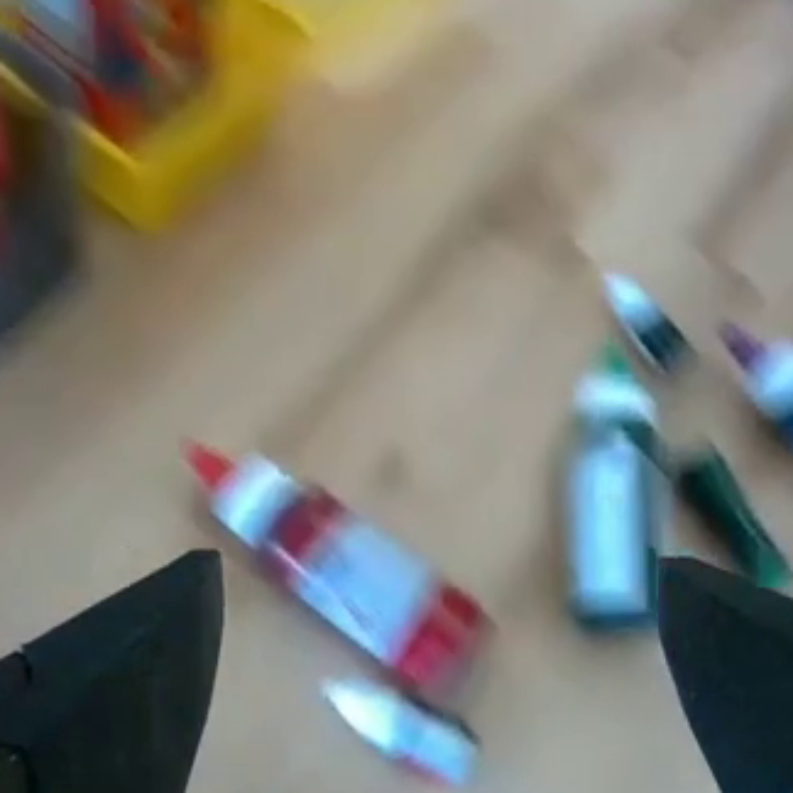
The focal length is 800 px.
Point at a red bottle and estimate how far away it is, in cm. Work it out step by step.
Position in the image: (356, 576)
Opposite edges: (298, 597), (361, 519)
Span in pixels = √((361 − 298)² + (597 − 519)²) = 100 px
True span ≈ 3.3 cm
Depth = focal length × true span / span in pixels = 800 × 3.3 / 100 = 26.4 cm
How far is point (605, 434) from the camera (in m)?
0.299
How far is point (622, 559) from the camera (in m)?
0.274
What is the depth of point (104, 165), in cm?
30.4
